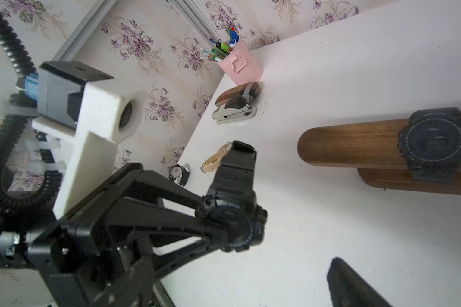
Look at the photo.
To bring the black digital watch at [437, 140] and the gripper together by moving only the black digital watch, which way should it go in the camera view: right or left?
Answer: left
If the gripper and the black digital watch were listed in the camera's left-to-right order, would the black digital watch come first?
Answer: no
